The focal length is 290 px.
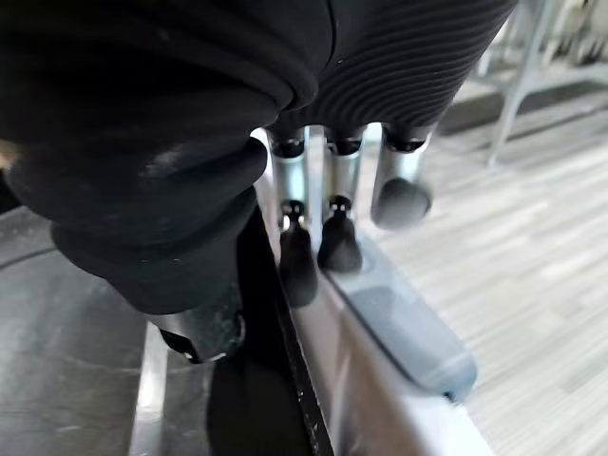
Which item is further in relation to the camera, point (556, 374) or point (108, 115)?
point (556, 374)

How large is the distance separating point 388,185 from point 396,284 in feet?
0.118

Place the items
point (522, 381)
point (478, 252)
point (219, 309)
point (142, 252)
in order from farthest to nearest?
point (478, 252) > point (522, 381) > point (219, 309) > point (142, 252)

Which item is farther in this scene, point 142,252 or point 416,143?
point 416,143

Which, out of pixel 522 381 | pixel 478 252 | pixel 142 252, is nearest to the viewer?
pixel 142 252

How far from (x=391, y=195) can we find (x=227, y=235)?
2.45 inches

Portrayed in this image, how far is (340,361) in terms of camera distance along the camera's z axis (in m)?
0.093

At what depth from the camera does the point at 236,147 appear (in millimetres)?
64

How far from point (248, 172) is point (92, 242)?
0.039 metres

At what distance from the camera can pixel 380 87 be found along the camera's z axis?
0.238ft

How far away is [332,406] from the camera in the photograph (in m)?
0.091

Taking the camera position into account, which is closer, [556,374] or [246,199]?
[246,199]

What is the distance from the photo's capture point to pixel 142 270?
0.224 ft

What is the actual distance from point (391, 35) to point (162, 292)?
3.17 inches

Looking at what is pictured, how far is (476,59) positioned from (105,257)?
0.104 metres

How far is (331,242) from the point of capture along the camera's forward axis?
4.35 inches

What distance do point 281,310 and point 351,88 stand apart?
75mm

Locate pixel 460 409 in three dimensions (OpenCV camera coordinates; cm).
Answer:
(4.7, 4.9, 8.2)

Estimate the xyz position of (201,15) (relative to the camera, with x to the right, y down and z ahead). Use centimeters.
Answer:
(-1.5, -3.5, 4.5)

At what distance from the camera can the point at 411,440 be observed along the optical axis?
0.081 m

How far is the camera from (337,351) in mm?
94

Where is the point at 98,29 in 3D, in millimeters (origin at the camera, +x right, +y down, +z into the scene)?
(-28, -30, 40)

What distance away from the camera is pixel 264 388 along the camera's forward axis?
9.9cm
